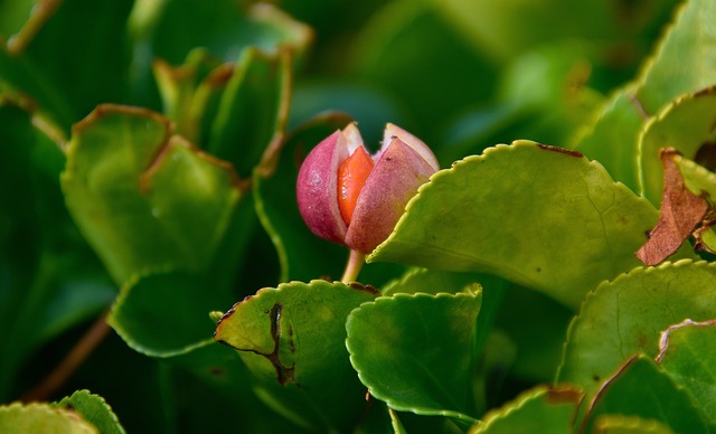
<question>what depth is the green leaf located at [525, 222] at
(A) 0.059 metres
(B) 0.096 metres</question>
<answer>B</answer>
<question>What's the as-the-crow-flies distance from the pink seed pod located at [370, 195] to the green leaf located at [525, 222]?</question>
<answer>0.011 metres</answer>
